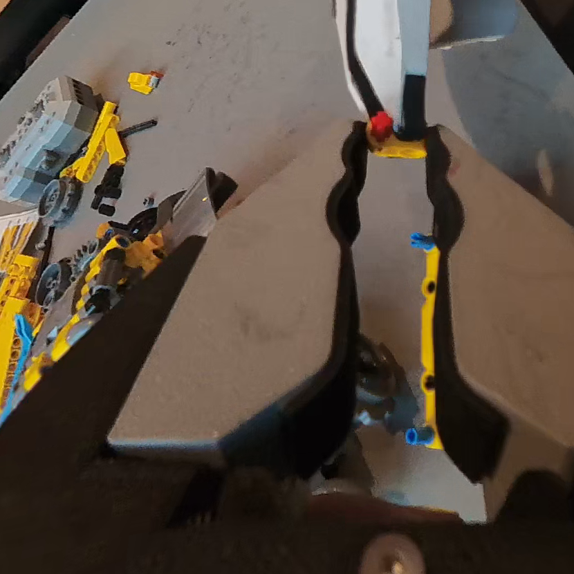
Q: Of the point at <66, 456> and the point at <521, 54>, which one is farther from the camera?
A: point at <521, 54>
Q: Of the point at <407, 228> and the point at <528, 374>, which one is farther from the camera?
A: point at <407, 228>
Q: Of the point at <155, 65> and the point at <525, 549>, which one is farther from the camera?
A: point at <155, 65>
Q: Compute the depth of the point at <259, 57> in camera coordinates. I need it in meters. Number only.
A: 0.33
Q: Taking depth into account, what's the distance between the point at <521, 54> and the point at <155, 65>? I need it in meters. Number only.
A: 0.31
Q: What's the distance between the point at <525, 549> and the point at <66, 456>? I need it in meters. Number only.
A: 0.05
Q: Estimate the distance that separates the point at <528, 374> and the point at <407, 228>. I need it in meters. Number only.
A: 0.16
